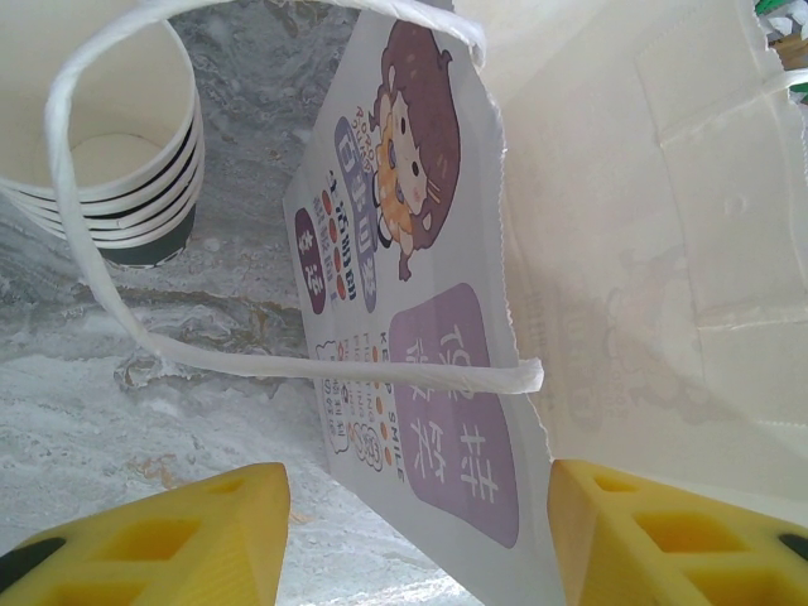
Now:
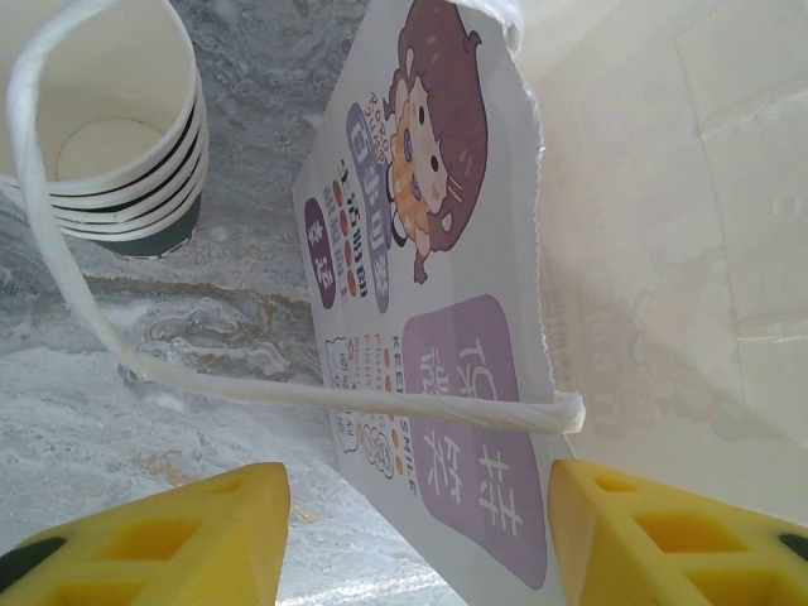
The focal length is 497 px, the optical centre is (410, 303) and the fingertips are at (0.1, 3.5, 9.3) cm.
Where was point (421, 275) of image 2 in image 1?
[405, 273]
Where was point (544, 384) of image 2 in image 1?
[510, 353]
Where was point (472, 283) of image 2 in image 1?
[450, 275]
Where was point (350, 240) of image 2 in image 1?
[339, 246]
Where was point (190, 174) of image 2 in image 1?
[187, 184]
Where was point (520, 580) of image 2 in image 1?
[497, 542]
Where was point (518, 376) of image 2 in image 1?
[490, 353]
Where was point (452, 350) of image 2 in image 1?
[434, 338]
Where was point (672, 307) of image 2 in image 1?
[640, 303]
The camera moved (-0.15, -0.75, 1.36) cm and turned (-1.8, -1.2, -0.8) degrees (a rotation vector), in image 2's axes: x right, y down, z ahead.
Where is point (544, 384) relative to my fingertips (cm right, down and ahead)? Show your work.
Match in image 1: (510, 353)
Lens distortion: small
With the camera's turn undone = (510, 353) rotated by (1.8, 1.2, 0.8) degrees = (520, 339)
Disparity in y = 339 - 384 = -45 px
Pixels from centre = 339 - 303 = 36 px
Depth = (focal length * move down - pixels from centre * move ahead) / disparity = (497 * (-0.75) - 36 * 1.36) / (-45) = (-372.75 - 48.96) / (-45) = -421.71 / (-45) = 9.4 cm
Right of the camera = (x - centre x) * depth / focal length = (544 - 410) * 9.4 / 497 = 2.5 cm
Down from the camera = (y - centre y) * depth / focal length = (384 - 303) * 9.4 / 497 = 1.5 cm
Offset = (right, down, depth) - fingertips = (2.5, 1.5, 9.4) - (0.1, 3.5, 9.3) = (2.4, -2.0, 0.1) cm
Would the fingertips close on that exact spot? maybe
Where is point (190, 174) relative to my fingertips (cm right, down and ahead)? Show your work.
Match in image 1: (187, 184)
Lens distortion: small
With the camera's turn undone = (187, 184) rotated by (1.8, 1.2, 0.8) degrees = (199, 165)
Disparity in x = 199 - 190 = 9 px, too small to triangulate
Depth ~ 21.2 cm
Right of the camera = (x - centre x) * depth / focal length = (190 - 410) * 21.2 / 497 = -9.4 cm
Down from the camera = (y - centre y) * depth / focal length = (174 - 303) * 21.2 / 497 = -5.5 cm
Offset = (right, down, depth) - fingertips = (-9.4, -5.5, 21.2) - (0.1, 3.5, 9.3) = (-9.5, -9.0, 11.9) cm
Would the fingertips close on that exact spot? no
